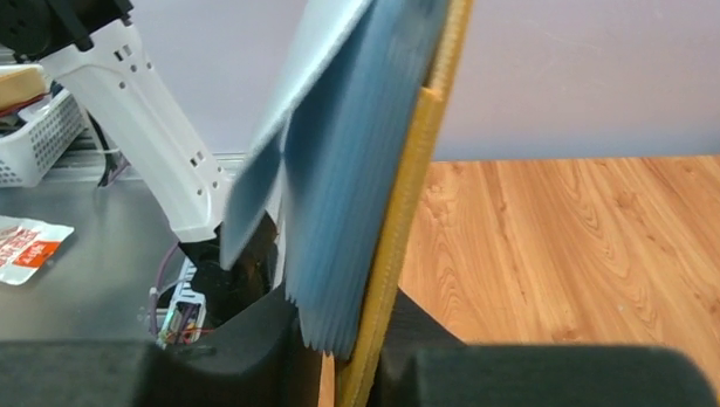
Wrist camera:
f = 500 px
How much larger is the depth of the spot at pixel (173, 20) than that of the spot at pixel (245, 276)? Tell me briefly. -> Estimated 18.4 centimetres.
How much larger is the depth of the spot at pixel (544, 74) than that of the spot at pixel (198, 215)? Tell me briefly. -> Estimated 27.2 centimetres.
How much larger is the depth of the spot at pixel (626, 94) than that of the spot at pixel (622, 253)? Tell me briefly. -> Estimated 11.6 centimetres.
